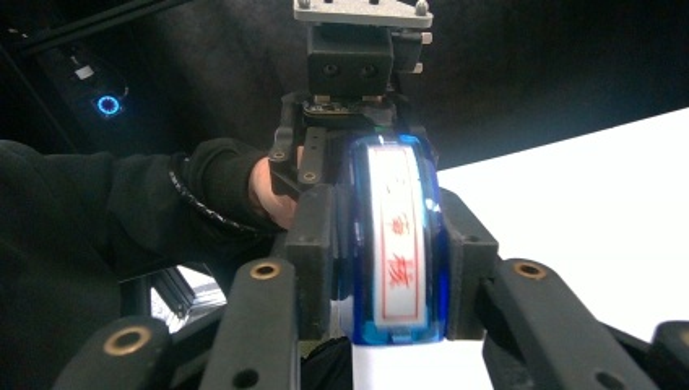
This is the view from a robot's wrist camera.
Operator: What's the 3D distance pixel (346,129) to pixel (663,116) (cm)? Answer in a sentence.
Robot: The straight-line distance between pixel (346,129) and pixel (663,116) is 49.7 cm.
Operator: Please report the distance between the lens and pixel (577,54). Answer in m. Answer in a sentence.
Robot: Pixel (577,54) is at a depth of 1.059 m.
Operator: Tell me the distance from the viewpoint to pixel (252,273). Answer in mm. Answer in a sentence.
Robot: Pixel (252,273) has a depth from the camera of 69 mm.
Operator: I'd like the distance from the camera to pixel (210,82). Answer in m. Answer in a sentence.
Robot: From the viewpoint of this photo, pixel (210,82) is 1.174 m away.
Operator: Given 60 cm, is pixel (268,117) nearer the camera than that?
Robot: No.
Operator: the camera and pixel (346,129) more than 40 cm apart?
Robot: No.
